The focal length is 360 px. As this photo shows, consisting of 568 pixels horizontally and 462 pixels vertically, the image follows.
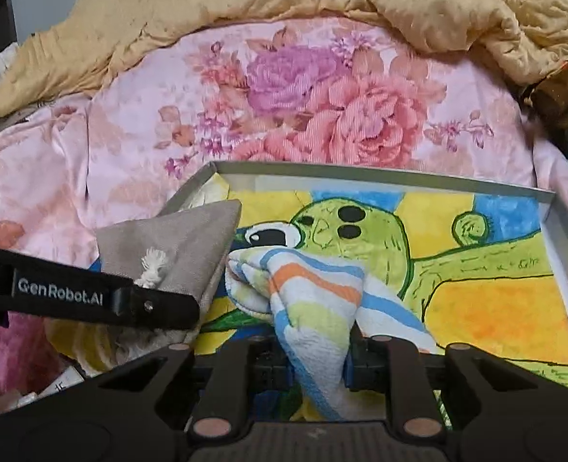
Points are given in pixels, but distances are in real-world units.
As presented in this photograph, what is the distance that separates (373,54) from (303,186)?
229mm

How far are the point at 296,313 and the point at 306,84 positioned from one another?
0.38 metres

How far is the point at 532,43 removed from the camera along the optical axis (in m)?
0.36

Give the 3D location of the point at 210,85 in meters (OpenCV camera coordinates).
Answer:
(-0.101, -0.193, 0.446)

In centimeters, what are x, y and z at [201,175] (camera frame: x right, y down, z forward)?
(-8.5, -5.7, 35.7)

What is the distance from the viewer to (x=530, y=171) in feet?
1.11

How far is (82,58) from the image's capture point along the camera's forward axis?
1.708 feet

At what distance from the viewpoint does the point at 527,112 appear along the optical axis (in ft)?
1.25

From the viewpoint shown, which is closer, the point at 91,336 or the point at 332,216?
the point at 91,336

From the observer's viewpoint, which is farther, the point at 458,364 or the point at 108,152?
the point at 108,152

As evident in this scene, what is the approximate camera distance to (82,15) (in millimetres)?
633

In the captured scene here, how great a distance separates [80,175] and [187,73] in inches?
8.07

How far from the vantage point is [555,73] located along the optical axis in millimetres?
309

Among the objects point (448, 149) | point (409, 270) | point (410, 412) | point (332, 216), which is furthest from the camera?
point (448, 149)

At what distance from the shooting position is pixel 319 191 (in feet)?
1.15

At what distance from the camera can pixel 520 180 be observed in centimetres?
33.4

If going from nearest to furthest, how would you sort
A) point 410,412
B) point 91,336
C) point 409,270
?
point 410,412
point 91,336
point 409,270

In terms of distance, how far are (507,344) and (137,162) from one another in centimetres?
41.3

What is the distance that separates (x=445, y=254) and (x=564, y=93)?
0.863 ft

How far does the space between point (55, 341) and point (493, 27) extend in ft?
1.82

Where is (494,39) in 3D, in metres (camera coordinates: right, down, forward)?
(0.270, -0.256, 0.363)

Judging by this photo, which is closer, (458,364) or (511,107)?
(458,364)

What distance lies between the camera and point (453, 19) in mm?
352
